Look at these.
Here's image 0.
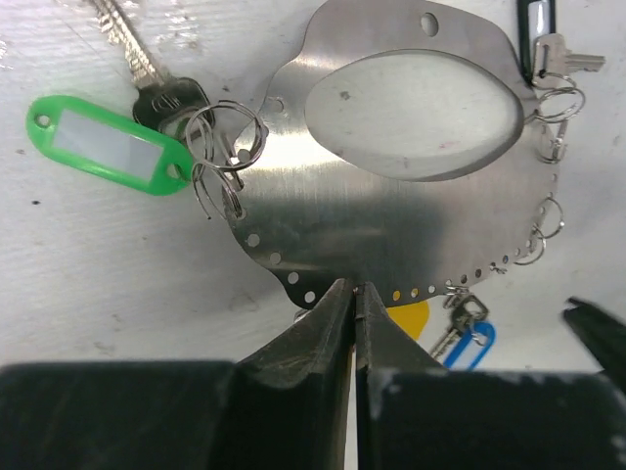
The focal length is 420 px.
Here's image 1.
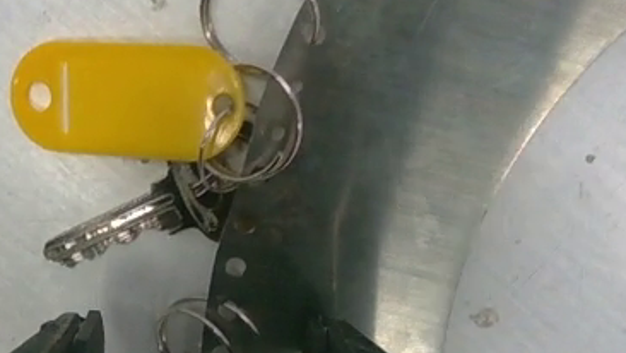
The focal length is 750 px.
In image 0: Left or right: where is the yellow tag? right
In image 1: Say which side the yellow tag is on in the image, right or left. left
